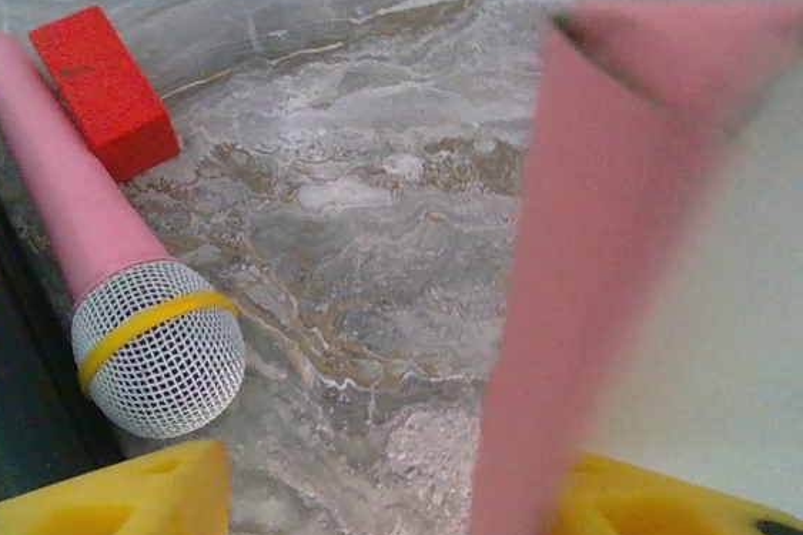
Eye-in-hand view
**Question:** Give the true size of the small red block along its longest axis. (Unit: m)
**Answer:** It comes to about 0.066 m.

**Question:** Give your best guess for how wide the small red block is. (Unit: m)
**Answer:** Somewhere near 0.030 m.

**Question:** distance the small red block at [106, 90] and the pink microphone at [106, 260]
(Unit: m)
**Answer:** I get 0.073 m.

